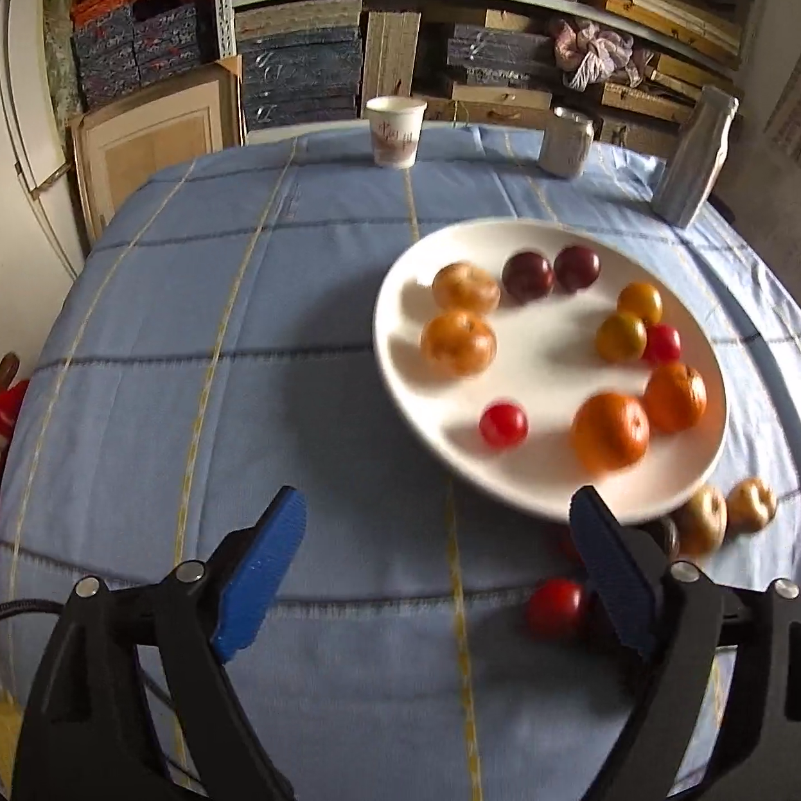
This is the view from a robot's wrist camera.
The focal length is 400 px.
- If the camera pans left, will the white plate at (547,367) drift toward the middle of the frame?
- No.
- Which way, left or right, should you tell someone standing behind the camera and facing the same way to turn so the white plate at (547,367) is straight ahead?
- Right.
